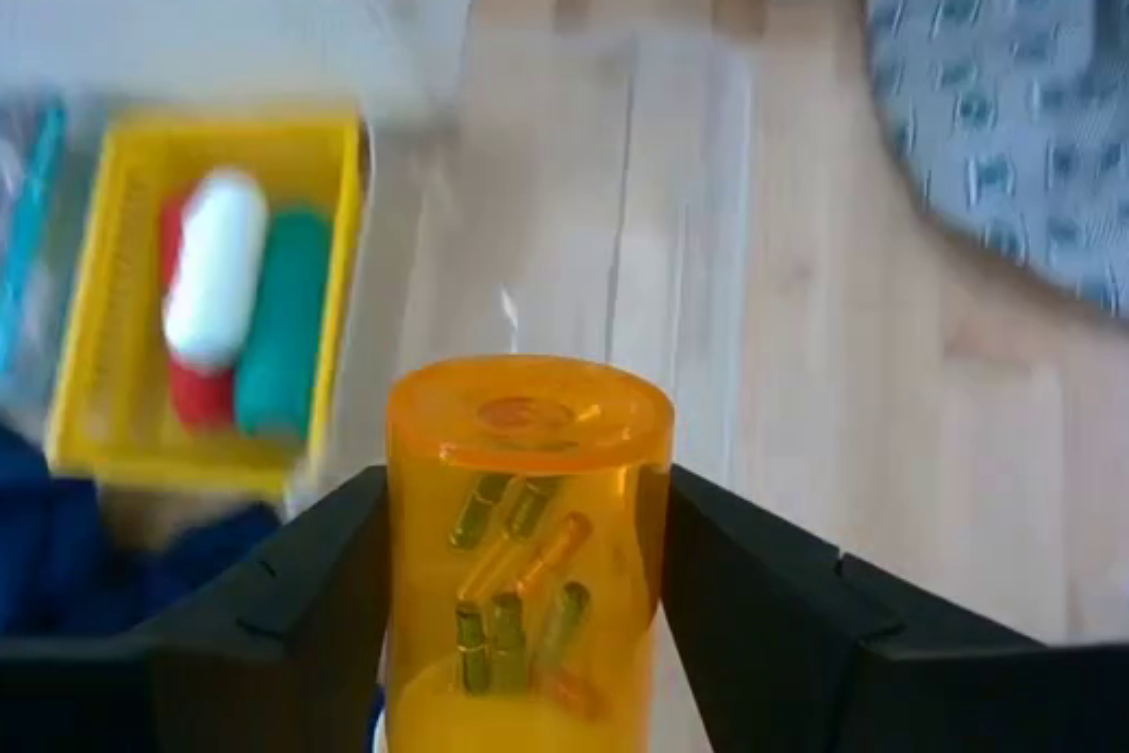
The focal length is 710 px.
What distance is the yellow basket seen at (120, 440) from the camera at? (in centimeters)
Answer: about 30.5 centimeters
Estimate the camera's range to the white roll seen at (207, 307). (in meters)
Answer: about 0.268 meters
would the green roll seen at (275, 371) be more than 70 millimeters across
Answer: no
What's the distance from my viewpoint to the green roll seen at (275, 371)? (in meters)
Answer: about 0.272 meters
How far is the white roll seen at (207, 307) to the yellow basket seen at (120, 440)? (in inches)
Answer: about 3.3 inches
